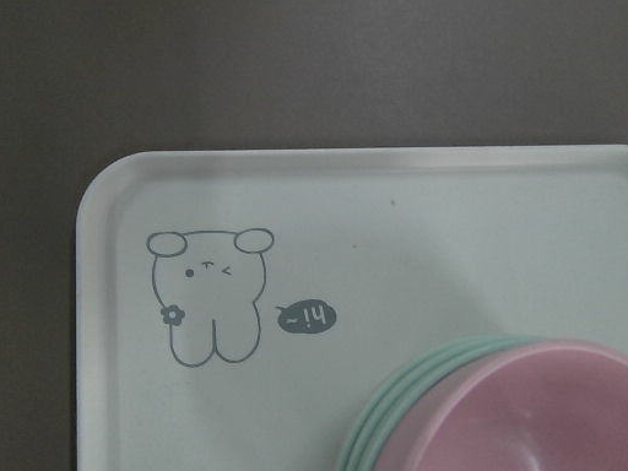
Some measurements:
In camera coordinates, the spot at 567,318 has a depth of 29.3 cm.
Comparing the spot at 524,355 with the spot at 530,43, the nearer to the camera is the spot at 524,355.
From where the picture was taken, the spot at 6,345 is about 25.2 cm away.
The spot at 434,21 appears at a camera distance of 30.6 cm.
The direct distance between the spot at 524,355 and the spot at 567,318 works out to 9.3 cm.
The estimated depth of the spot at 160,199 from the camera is 27.1 cm.
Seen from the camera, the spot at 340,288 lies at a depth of 27.8 cm.
